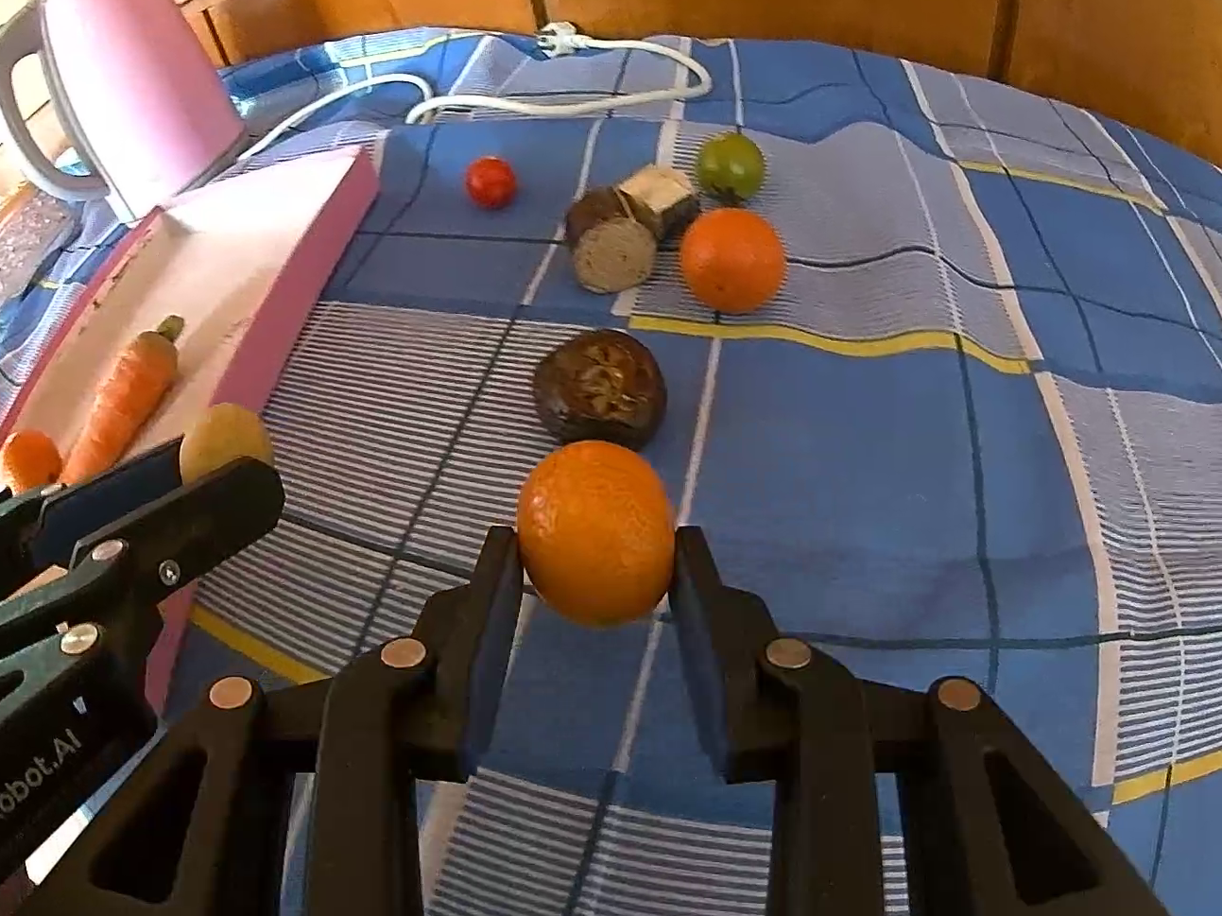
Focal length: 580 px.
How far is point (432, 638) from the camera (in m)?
0.082
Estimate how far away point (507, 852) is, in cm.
10.6
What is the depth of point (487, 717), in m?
0.077
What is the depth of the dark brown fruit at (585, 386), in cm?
18.2
